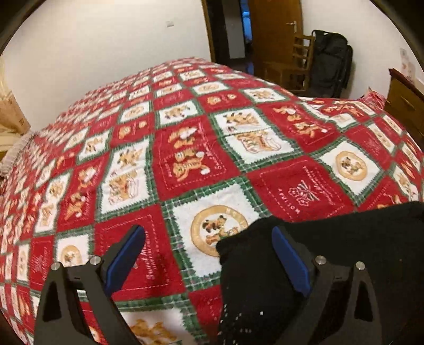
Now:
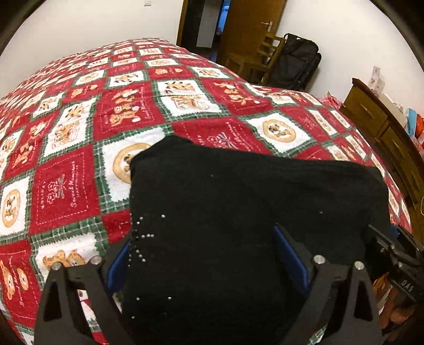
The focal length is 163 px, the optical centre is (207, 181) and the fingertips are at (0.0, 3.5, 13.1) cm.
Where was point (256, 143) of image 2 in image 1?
[334, 188]
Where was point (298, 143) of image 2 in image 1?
[370, 179]
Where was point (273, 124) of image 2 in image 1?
[344, 157]
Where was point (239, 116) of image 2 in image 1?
[311, 153]
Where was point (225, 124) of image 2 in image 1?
[303, 169]
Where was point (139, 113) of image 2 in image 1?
[206, 161]
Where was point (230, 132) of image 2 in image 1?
[309, 178]
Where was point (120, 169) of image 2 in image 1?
[201, 239]
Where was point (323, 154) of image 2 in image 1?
[391, 186]
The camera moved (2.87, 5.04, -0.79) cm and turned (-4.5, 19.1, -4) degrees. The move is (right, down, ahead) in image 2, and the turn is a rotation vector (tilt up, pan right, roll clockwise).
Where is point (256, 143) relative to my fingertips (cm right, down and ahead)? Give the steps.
In image 1: (334, 188)
Lens distortion: too large to triangulate
Estimated depth ~ 19.1 cm
Right of the camera ~ 6.1 cm
Down from the camera ~ -4.6 cm
Offset = (right, down, depth) - fingertips = (6.1, -4.6, 19.1) - (0.0, 3.5, 13.1) = (6.1, -8.1, 6.0) cm
Would the fingertips close on that exact spot? no
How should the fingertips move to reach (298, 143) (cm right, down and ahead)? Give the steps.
In image 1: (370, 179)
Lens distortion: too large to triangulate
Estimated depth ~ 19.7 cm
Right of the camera ~ 12.7 cm
Down from the camera ~ -5.3 cm
Offset = (right, down, depth) - fingertips = (12.7, -5.3, 19.7) - (0.0, 3.5, 13.1) = (12.7, -8.8, 6.6) cm
Would the fingertips close on that exact spot? no
